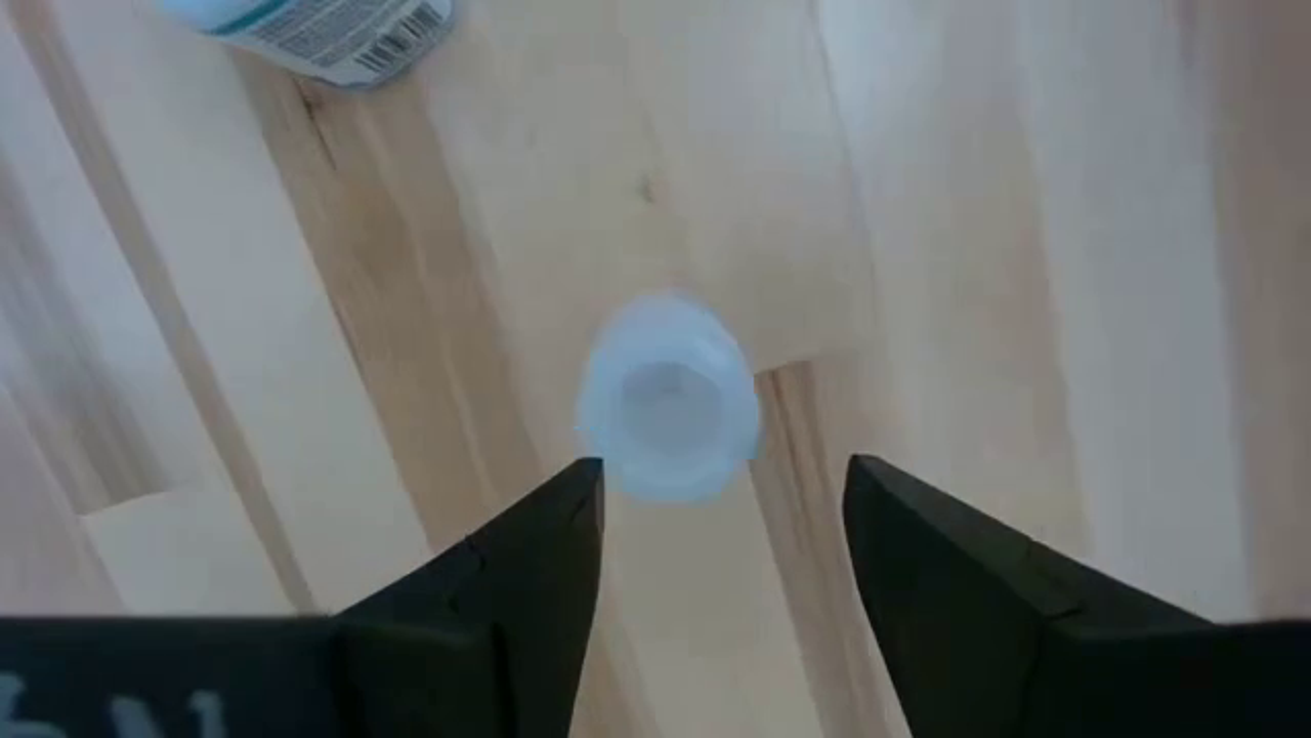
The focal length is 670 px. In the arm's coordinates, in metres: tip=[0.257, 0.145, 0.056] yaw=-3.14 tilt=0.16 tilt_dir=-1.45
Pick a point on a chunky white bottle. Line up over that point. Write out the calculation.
Chunky white bottle: at (310, 31)
Going straight down, the gripper lands at: (719, 454)
Gap right in the image ≈ -0.077 m
Gap up in the image ≈ 0.077 m
Image right, in the arm's axes = (cos(yaw), sin(yaw)) = (cos(-3.14), sin(-3.14)) = (-1.000, -0.002)
Image up, in the arm's axes = (-sin(yaw), cos(yaw)) = (0.002, -1.000)
Move = gap right × image right + gap up × image up = -0.077 × (-1.000, -0.002) + 0.077 × (0.002, -1.000) = (0.077, -0.077) m
Goal = tip + move = (0.257, 0.145) + (0.077, -0.077) = (0.334, 0.068) m
Length of the move = √(0.077² + (-0.077)²) = 0.109 m
Lined up to begin with (within 0.02 m)? 0.109 ≥ 0.02, so no
